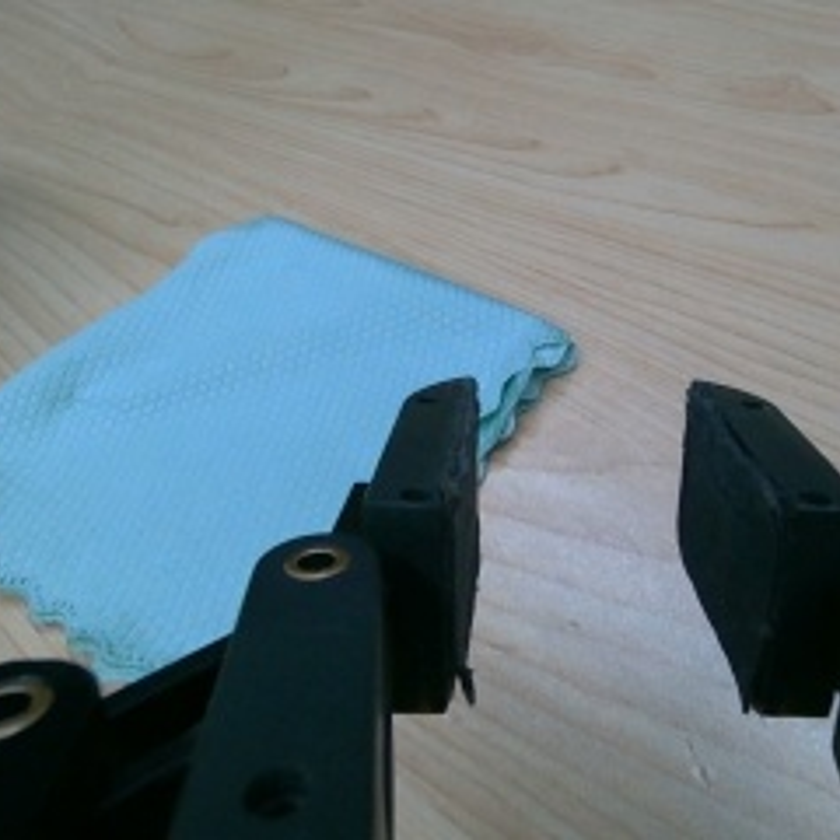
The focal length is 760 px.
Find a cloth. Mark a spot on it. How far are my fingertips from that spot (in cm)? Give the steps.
Where the fingertips would meet: at (580, 464), depth ≈ 11.2 cm
Cloth: at (218, 456), depth ≈ 19.1 cm
Forward = object depth − fingertip depth = 19.1 − 11.2 = 7.9 cm
Right of the fingertips ≈ -8.5 cm
Down from the fingertips ≈ 0.3 cm
Total distance = √(forward² + right² + down²) = √(7.9² + (-8.5)² + 0.3²) = 11.6 cm
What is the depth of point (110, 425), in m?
0.203
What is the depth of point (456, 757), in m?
0.140
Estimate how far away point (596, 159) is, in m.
0.256
